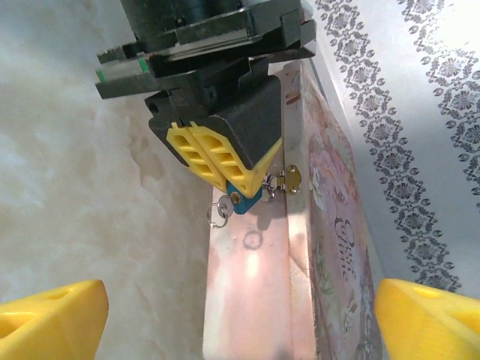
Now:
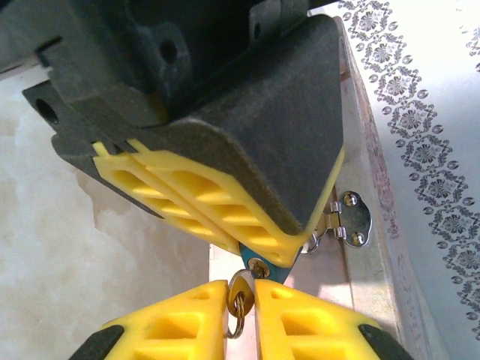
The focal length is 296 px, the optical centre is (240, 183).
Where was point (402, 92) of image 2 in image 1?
[376, 109]
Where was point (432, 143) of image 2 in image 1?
[398, 152]
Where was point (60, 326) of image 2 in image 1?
[120, 244]
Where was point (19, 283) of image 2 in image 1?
[98, 213]
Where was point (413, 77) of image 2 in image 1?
[385, 97]
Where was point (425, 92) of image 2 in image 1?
[394, 110]
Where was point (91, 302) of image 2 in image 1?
[138, 233]
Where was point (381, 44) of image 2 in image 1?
[360, 68]
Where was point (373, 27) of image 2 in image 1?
[355, 53]
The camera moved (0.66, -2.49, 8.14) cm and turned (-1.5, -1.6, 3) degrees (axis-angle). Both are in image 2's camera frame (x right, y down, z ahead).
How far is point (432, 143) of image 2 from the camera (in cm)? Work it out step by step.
Match in image 1: (398, 152)
Lens distortion: small
Corrected for the turn = (398, 152) rotated by (1.5, 1.6, -3) degrees = (407, 135)
Shift in x = 407 - 432 = -25 px
Pixels from centre = 407 - 240 = 167 px
Depth = (focal length * move right - pixels from centre * move ahead) / shift = (296 * 0.66 - 167 * 8.14) / (-25) = (195.36 - 1359.38) / (-25) = -1164.02 / (-25) = 46.6 cm
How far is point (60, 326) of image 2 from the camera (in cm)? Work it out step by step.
Match in image 1: (120, 244)
Lens distortion: small
Corrected for the turn = (120, 244) rotated by (1.5, 1.6, -3) degrees = (133, 241)
Shift in y = 241 - 326 = -85 px
Pixels from centre = 241 - 183 = 58 px
Depth = (focal length * move down - pixels from centre * move ahead) / shift = (296 * (-2.49) - 58 * 8.14) / (-85) = (-737.04 - 472.12) / (-85) = -1209.16 / (-85) = 14.2 cm
